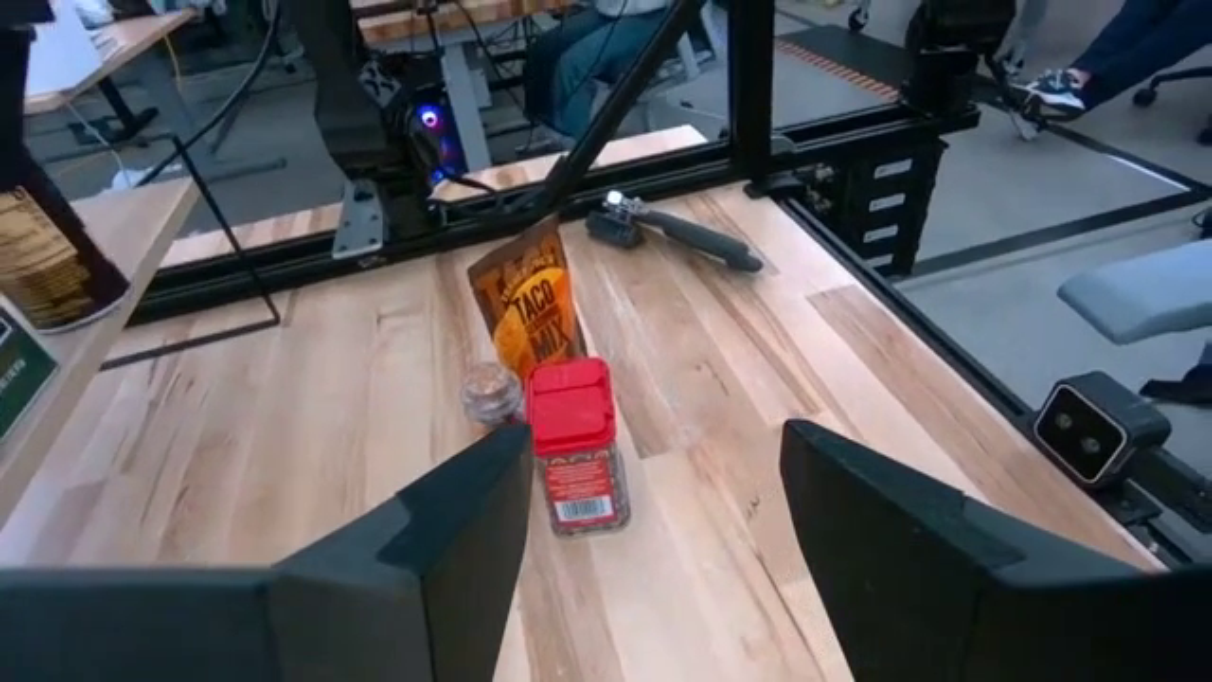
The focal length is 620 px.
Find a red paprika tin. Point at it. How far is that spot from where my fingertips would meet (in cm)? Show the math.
Where the fingertips would meet: at (666, 453), depth ≈ 11.0 cm
Red paprika tin: at (570, 396), depth ≈ 33.1 cm
Ahead = object depth − fingertip depth = 33.1 − 11.0 = 22.1 cm
Right of the fingertips ≈ -3.1 cm
Down from the fingertips ≈ 0.8 cm
Total distance = √(ahead² + right² + down²) = √(22.1² + (-3.1)² + 0.8²) = 22.3 cm
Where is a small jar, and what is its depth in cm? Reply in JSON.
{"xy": [489, 396], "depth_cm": 37.8}
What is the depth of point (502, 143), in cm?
281.3
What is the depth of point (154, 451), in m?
0.458
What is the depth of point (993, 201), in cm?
205.1
